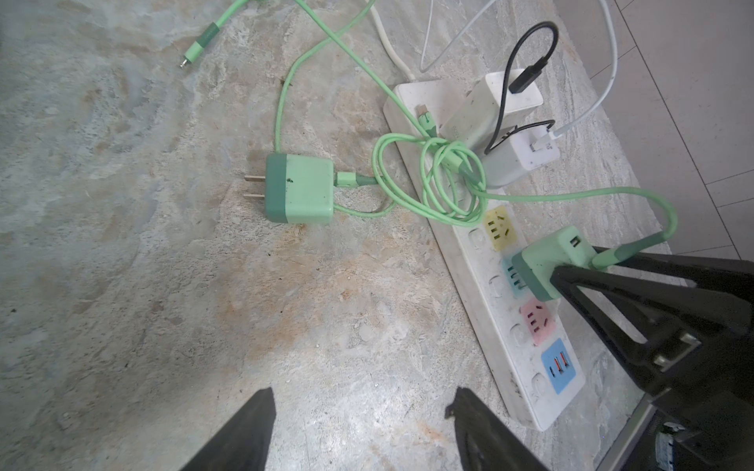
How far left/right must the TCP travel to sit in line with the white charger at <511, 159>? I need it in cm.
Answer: That's 12.0 cm right.
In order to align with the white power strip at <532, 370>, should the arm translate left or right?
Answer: I'm going with right.
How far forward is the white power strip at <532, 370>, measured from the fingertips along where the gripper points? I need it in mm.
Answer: Still 95 mm.
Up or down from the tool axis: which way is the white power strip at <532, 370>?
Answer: Go down.
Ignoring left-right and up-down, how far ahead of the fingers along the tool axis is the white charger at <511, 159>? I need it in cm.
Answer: Looks like 16.2 cm.
